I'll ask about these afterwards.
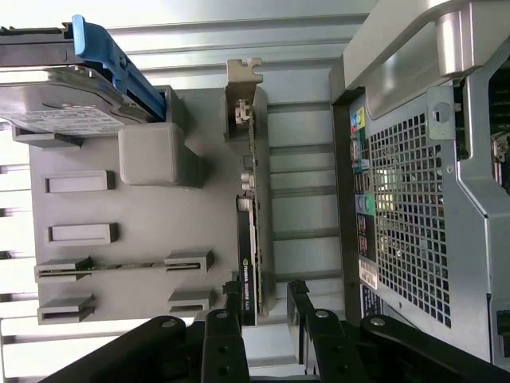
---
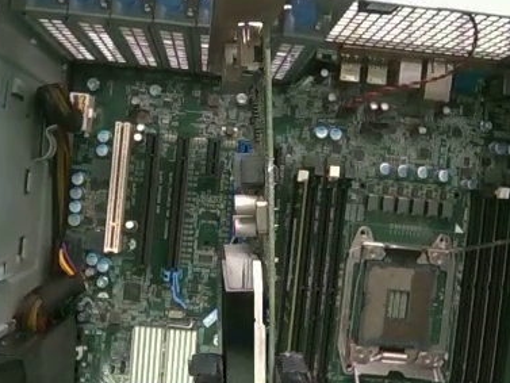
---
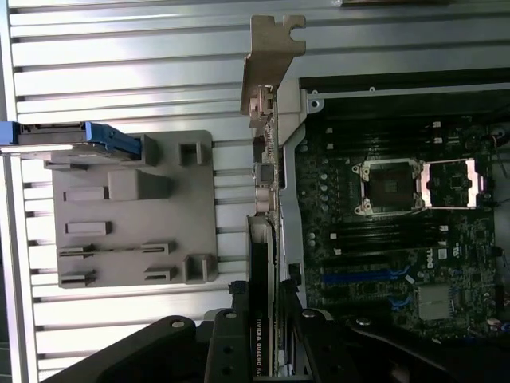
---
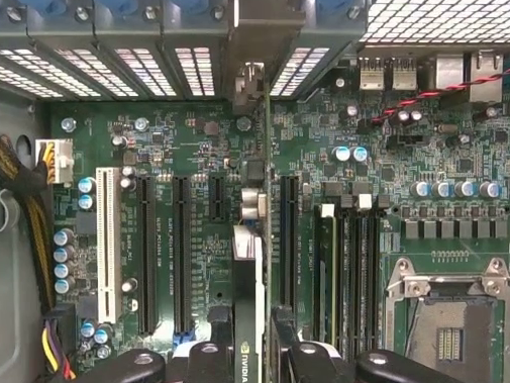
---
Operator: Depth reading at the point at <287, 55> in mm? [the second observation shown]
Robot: 294mm
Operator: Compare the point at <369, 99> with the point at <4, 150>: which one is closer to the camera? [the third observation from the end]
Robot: the point at <4, 150>
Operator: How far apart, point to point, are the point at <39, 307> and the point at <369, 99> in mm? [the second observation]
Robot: 245mm
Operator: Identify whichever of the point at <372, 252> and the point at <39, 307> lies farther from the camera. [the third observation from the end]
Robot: the point at <372, 252>
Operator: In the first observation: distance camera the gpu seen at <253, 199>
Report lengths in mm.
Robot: 213mm
